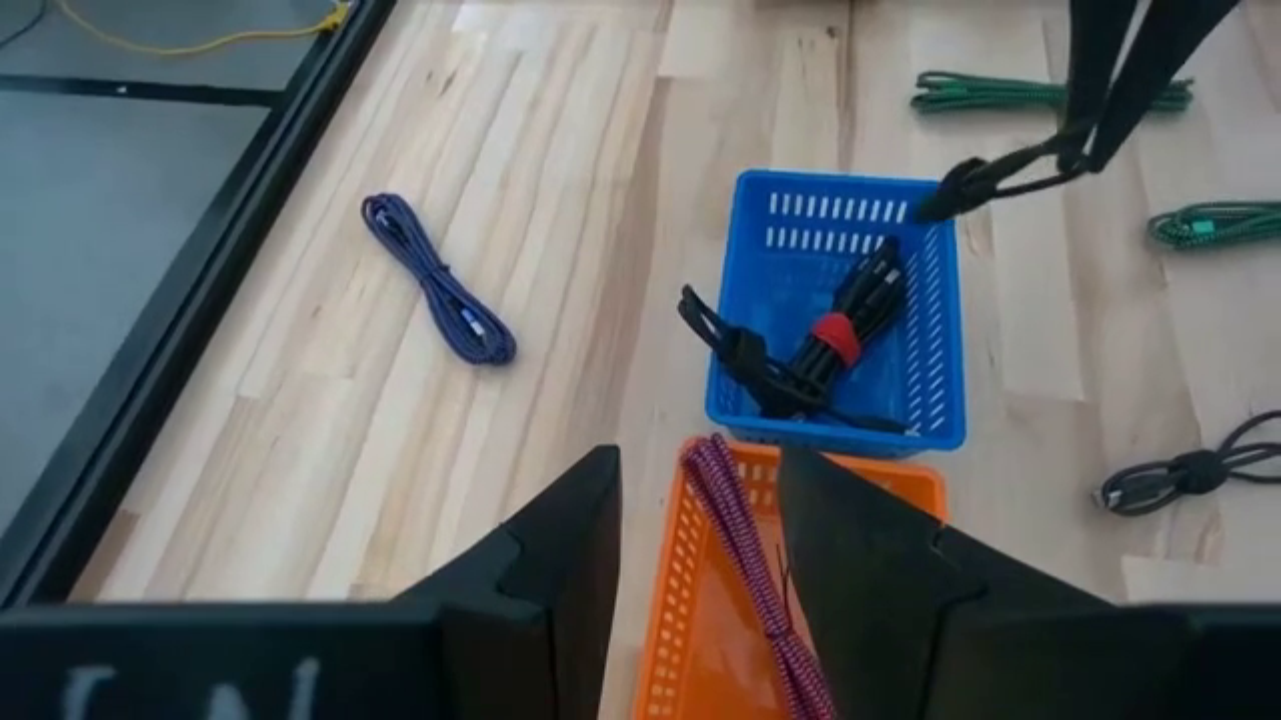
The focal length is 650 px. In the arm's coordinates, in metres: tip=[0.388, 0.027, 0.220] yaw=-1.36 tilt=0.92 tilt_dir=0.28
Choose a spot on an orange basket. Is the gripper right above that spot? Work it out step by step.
Orange basket: pixel (705, 617)
Spot straight below the gripper: (717, 666)
Error right in the image ≈ -0.005 m
Error up in the image ≈ 0.021 m
Image right, in the arm's axes = (cos(yaw), sin(yaw)) = (cos(-1.36), sin(-1.36)) = (0.209, -0.978)
Image up, in the arm's axes = (-sin(yaw), cos(yaw)) = (0.978, 0.209)
Move = error right · image right + error up · image up = -0.005 · (0.209, -0.978) + 0.021 · (0.978, 0.209) = (0.019, 0.009) m
New position = tip + move = (0.388, 0.027) + (0.019, 0.009) = (0.407, 0.036) m
Distance to move = √(0.019² + 0.009²) = 0.021 m
Lined up (within 0.02 m)? 0.021 ≥ 0.02, so no
